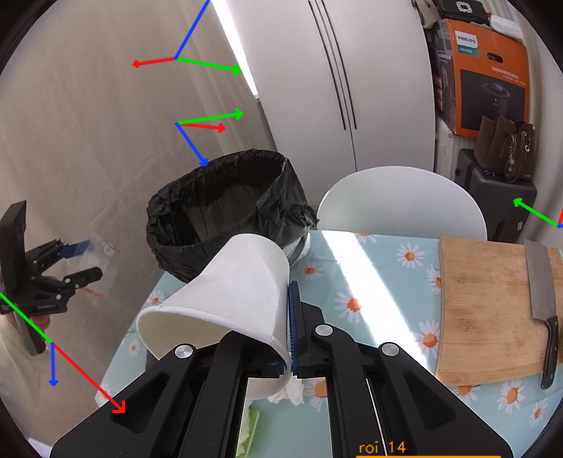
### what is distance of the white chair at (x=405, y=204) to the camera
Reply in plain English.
Along the camera's viewing axis, the white chair at (x=405, y=204) is 40.5 cm out.

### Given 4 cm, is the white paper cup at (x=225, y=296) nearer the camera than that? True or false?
false

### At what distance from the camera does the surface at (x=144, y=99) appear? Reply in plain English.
The surface at (x=144, y=99) lies at roughly 53.0 cm from the camera.

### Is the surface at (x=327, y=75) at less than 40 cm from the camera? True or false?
false

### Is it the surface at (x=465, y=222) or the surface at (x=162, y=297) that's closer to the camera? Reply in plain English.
The surface at (x=465, y=222) and the surface at (x=162, y=297) differ in depth, and the closer of them is the surface at (x=465, y=222).

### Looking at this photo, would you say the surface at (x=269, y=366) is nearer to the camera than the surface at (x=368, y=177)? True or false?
true

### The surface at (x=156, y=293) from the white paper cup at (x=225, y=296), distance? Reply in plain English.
Measured point to point, the surface at (x=156, y=293) and the white paper cup at (x=225, y=296) are 47.1 cm apart.

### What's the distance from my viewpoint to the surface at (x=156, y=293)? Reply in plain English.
The surface at (x=156, y=293) is at a depth of 44.8 cm.

